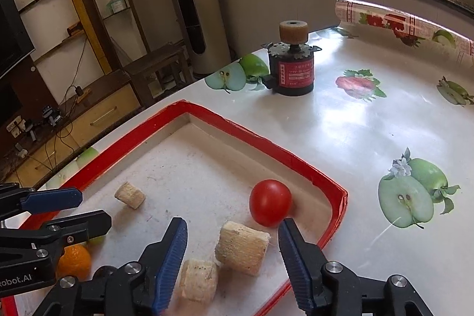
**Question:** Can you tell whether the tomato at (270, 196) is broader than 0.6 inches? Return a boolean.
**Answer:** True

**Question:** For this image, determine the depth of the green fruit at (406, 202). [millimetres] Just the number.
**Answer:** 156

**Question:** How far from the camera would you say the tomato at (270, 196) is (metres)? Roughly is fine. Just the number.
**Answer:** 0.15

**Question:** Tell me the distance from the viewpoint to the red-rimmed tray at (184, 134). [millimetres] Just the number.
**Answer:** 256

